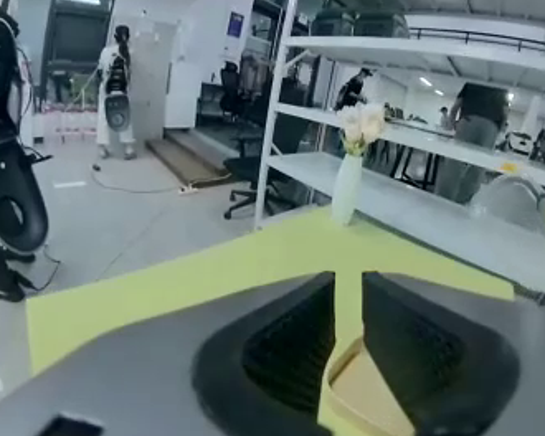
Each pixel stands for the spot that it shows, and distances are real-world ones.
Input: Pixel x=129, y=90 is how far from pixel x=121, y=167?
Output: 96 centimeters
Input: Let me know the depth of pixel x=377, y=232.
Output: 70 centimeters
Input: Along the viewing direction, how far away is pixel x=263, y=164?
Output: 168 centimeters
Input: What distance separates pixel x=129, y=90 from the camera?
Output: 279 centimeters
